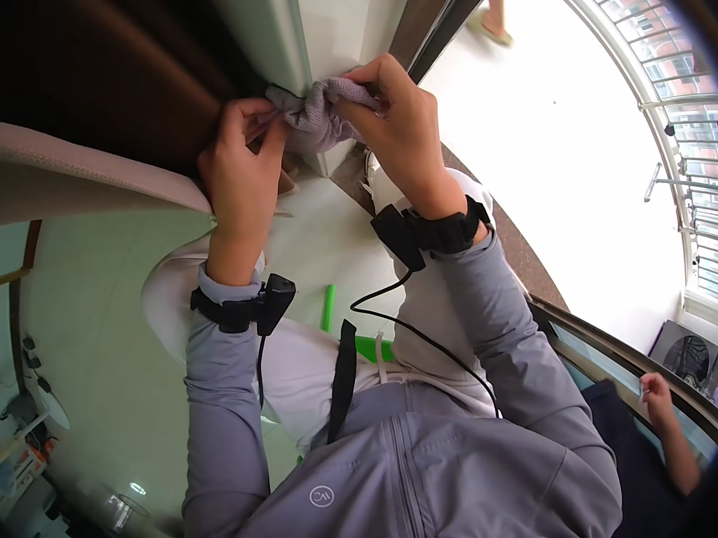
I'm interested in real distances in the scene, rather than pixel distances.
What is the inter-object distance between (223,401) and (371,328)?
571 mm

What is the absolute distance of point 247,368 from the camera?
0.888 ft

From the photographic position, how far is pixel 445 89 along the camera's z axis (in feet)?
2.268

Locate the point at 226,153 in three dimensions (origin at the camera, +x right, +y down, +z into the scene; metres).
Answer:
(-0.091, -0.082, 0.165)

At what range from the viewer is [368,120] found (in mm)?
182

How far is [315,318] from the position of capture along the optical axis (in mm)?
758

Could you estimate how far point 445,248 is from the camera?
9.27 inches

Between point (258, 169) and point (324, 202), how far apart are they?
20.24 inches

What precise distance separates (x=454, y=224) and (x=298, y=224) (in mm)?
540

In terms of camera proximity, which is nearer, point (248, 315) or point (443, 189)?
point (443, 189)

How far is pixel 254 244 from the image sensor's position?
22.4cm

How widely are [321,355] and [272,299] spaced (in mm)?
148

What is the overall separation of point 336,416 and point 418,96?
1.250 feet

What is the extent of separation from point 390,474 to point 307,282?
597mm

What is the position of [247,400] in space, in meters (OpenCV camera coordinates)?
(-0.126, 0.152, 0.273)

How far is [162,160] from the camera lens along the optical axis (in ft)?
0.529

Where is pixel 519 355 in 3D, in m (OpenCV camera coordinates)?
(0.162, 0.085, 0.233)

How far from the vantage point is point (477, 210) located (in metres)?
0.221

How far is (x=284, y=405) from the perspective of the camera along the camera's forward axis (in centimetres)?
33.4
